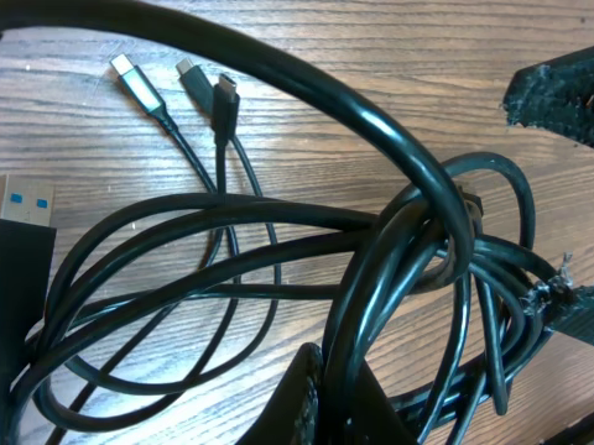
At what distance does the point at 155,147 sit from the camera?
0.741 ft

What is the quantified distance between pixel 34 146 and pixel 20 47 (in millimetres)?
45

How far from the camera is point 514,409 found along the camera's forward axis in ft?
1.23

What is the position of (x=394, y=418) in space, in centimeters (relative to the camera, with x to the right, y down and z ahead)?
(1.5, 3.0, 6.0)

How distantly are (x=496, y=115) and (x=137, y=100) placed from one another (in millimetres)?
269

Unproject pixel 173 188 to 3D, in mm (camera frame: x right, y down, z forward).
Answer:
(-68, -19, 232)

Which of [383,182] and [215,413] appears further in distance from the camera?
[383,182]

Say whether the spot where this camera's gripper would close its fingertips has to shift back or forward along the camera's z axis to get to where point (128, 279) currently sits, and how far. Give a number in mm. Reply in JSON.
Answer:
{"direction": "forward", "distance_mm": 134}

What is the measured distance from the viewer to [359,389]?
0.07m

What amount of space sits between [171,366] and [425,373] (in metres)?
0.20

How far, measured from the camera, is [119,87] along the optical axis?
21.6 cm

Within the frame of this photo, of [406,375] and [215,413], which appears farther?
[406,375]

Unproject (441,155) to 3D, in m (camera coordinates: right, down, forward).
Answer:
(0.111, -0.052, 0.301)

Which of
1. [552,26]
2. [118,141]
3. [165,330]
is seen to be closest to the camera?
[118,141]

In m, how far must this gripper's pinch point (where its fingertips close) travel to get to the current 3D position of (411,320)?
0.23

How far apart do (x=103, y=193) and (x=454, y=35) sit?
0.866ft

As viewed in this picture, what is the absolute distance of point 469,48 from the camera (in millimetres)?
300

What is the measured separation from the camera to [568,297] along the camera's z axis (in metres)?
0.09

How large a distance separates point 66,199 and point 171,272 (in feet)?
0.21

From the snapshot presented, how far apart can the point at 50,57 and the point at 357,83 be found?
17.1 centimetres

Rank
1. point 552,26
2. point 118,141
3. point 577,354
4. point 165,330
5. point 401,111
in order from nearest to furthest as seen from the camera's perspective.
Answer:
1. point 118,141
2. point 165,330
3. point 401,111
4. point 552,26
5. point 577,354

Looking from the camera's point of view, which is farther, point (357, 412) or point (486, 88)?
point (486, 88)

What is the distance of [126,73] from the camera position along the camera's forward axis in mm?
211

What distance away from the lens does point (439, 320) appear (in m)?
0.32

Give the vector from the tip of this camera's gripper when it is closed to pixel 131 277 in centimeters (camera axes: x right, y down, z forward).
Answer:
(-9.8, -0.4, 13.5)

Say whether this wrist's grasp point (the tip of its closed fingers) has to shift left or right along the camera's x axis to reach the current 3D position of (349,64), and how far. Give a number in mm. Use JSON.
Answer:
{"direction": "right", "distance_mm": 26}

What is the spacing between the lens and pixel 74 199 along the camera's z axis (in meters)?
0.21
